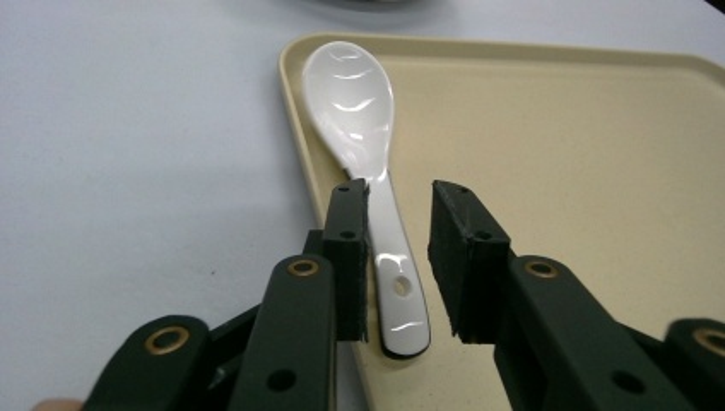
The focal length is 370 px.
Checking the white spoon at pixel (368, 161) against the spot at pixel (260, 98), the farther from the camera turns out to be the spot at pixel (260, 98).
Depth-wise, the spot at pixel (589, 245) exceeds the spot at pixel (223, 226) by 3.4 cm.
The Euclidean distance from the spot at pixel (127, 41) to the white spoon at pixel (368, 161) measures 13.4 cm.
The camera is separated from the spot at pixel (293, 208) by 14.5 cm.
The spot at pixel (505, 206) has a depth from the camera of 16.8 cm.
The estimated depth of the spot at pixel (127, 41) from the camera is 17.7 cm.
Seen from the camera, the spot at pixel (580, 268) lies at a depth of 15.8 cm.
